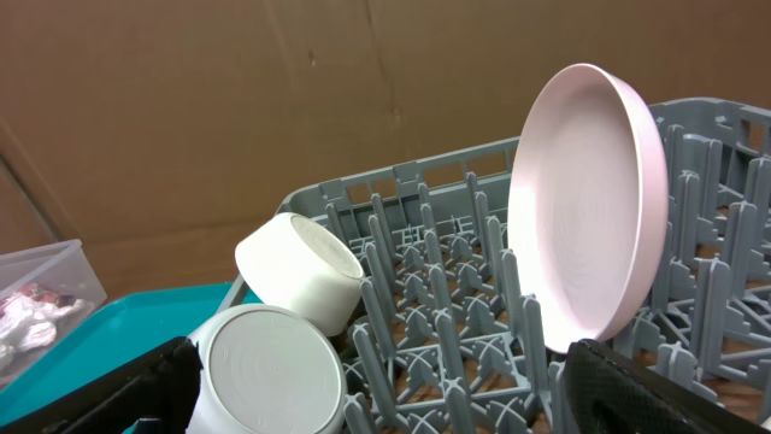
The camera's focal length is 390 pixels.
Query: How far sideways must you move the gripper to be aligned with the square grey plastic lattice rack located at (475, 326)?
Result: right: 3.1 in
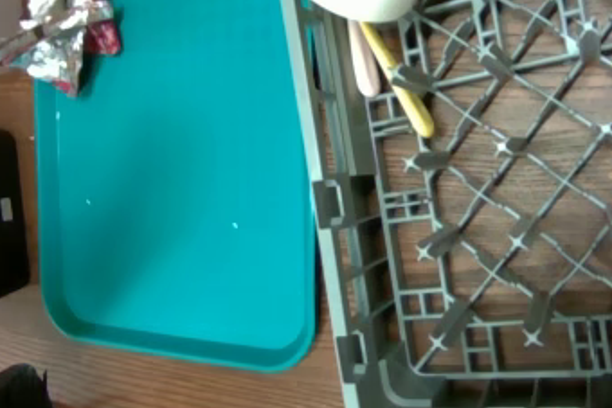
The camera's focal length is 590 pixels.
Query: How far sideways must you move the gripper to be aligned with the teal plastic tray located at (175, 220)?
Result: left: 5.2 in
